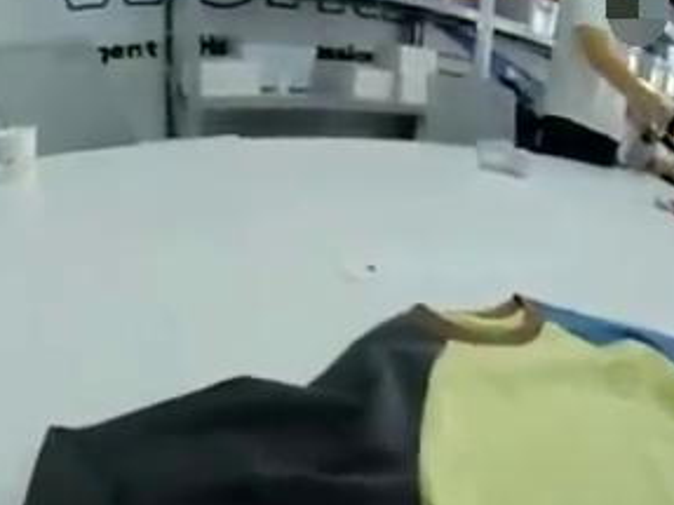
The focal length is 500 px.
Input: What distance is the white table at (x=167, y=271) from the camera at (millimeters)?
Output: 434 mm
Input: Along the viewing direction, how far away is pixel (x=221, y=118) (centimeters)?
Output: 243.2 cm
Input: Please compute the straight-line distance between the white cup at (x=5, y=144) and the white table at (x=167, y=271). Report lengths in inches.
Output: 17.3 in
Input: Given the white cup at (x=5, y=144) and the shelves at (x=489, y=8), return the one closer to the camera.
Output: the white cup
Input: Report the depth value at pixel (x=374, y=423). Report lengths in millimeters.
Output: 273 mm
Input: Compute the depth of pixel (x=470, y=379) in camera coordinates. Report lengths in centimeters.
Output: 33.2 cm
